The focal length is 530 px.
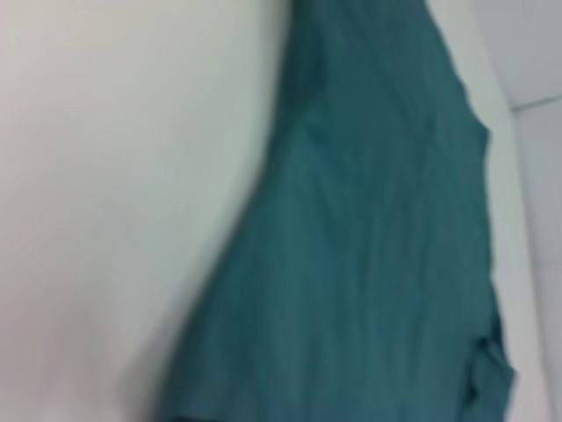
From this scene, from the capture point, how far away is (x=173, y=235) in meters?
0.234

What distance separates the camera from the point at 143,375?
7.98 inches

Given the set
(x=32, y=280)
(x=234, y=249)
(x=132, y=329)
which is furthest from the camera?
(x=234, y=249)

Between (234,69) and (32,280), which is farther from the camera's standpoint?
(234,69)

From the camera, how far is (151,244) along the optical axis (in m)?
0.222

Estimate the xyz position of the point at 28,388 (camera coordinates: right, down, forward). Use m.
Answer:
(-0.075, 0.053, 0.163)

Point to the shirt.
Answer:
(369, 247)

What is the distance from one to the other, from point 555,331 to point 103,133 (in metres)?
0.924

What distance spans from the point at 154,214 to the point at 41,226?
0.055 m

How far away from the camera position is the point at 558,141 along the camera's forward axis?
109.3 cm

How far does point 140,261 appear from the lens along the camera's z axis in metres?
0.214

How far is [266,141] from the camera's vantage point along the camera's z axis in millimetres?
314

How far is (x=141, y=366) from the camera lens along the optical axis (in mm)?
203

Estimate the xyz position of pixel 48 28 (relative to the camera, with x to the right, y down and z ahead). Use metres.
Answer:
(-0.084, -0.069, 0.201)

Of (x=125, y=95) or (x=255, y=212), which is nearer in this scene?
(x=125, y=95)

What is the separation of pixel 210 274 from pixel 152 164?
0.056 m

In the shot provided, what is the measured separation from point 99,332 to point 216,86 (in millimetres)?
149

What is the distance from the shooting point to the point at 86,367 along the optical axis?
183 millimetres
